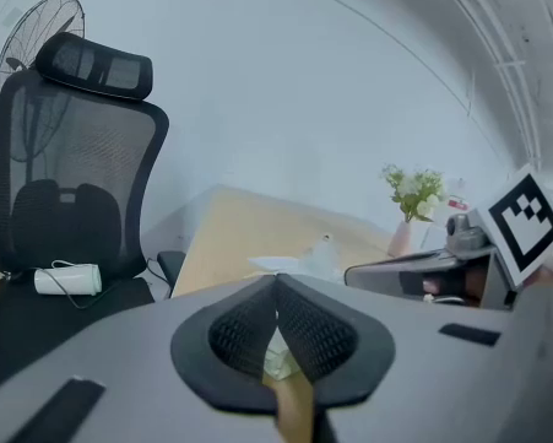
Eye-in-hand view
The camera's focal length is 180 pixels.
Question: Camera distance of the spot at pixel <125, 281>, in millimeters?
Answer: about 514 mm

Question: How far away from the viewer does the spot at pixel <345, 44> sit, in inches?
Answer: about 30.6 in

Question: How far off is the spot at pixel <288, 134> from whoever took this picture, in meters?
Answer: about 0.899 m

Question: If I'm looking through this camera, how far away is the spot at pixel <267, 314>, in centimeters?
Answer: about 10.4 cm

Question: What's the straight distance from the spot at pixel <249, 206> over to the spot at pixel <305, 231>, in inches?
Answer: about 9.0 in

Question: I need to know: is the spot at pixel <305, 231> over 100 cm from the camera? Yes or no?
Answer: no

